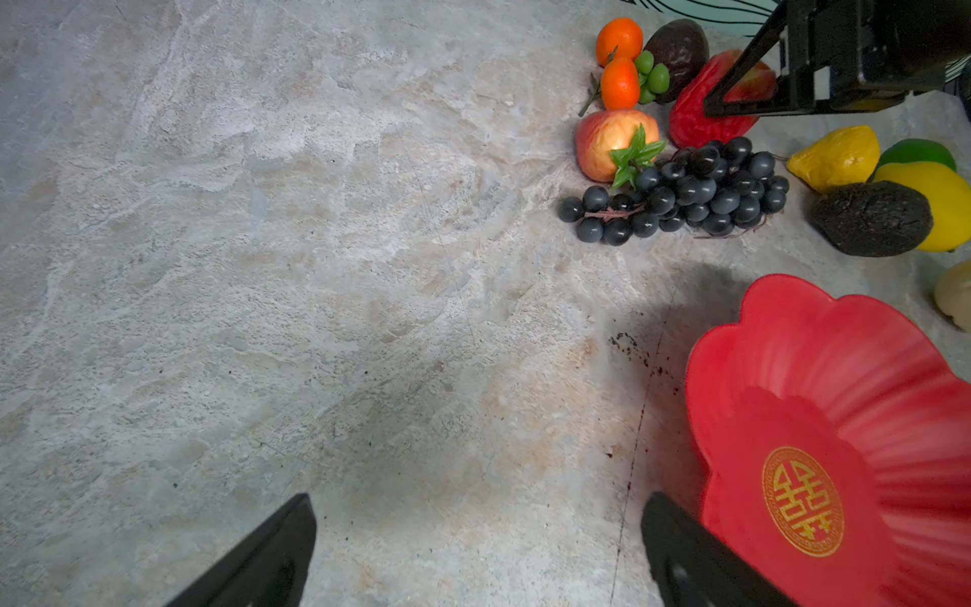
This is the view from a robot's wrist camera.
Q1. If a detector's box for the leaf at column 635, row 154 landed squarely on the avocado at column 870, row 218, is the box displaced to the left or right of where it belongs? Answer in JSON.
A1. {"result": "right"}

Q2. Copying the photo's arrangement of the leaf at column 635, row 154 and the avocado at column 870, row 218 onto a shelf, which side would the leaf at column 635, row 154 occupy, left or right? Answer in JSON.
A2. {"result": "left"}

